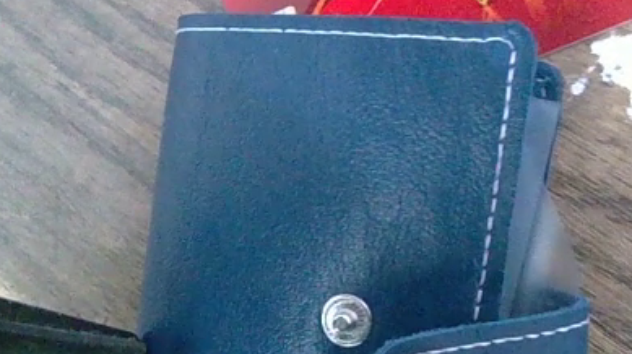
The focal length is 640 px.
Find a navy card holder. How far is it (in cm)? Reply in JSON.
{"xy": [358, 237], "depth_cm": 10.9}
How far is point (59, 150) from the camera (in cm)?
15.7
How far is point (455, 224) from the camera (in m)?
0.10
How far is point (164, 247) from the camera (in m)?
0.12
